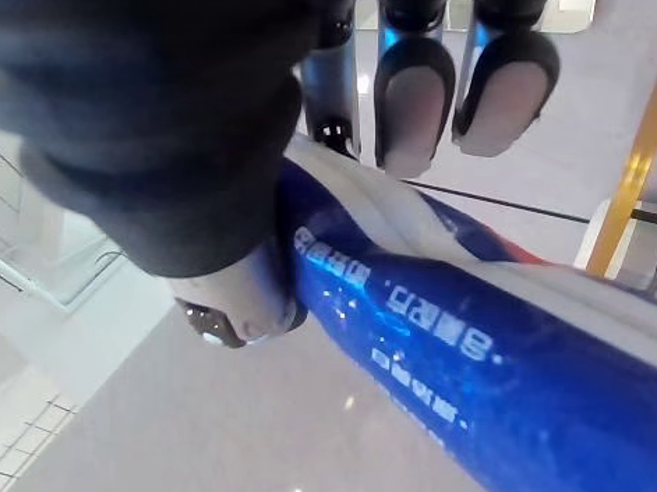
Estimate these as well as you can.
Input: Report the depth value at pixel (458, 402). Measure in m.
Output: about 0.066 m
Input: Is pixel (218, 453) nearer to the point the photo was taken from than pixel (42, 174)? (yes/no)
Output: no
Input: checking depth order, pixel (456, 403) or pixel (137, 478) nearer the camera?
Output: pixel (456, 403)
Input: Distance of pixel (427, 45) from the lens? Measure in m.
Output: about 0.100 m
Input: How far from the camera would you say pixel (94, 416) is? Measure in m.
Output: about 0.744 m
